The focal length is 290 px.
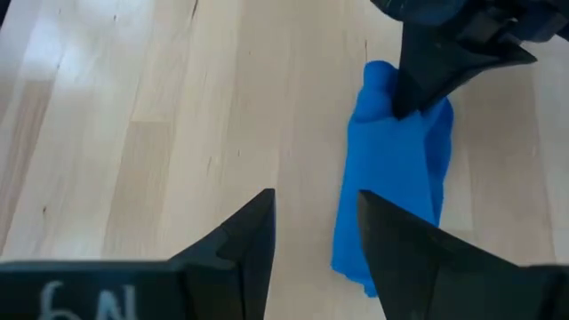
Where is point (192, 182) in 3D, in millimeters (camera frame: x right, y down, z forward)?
(-75, 18, 240)

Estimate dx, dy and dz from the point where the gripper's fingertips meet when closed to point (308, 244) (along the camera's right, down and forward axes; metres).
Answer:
(0.009, 0.044, 0.108)

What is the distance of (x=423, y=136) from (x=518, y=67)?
100 mm

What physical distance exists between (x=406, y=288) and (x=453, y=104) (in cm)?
20.4

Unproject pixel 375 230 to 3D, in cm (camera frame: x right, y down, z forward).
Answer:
(2.9, 2.1, 8.8)

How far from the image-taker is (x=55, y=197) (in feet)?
0.83

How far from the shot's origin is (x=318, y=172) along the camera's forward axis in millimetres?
229

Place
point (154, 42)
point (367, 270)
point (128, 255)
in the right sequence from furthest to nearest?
point (154, 42), point (128, 255), point (367, 270)

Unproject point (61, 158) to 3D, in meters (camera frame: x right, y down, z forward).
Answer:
(-0.204, -0.002, 0.263)

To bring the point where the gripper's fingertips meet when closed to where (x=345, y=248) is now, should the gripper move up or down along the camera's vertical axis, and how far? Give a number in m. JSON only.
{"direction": "down", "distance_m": 0.044}

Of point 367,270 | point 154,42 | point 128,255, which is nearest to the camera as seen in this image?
point 367,270

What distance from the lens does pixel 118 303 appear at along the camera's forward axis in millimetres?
36

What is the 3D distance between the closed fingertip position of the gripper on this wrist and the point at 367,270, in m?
0.12

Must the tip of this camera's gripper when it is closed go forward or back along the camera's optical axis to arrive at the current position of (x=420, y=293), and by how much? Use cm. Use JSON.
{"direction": "back", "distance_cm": 4.3}

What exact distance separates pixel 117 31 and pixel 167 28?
0.06 metres

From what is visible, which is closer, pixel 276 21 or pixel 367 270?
pixel 367 270

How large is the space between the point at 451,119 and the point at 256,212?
0.20m

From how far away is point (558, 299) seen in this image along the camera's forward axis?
0.04 metres

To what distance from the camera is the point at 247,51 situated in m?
0.27

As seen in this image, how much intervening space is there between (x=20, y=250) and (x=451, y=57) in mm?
363

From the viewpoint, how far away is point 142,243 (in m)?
0.23

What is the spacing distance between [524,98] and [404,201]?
0.13 m

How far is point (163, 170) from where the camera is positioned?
9.70 inches

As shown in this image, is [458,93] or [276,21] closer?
[458,93]

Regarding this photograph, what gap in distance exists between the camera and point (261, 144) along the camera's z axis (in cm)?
24.1

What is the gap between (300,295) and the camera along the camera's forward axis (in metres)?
0.21
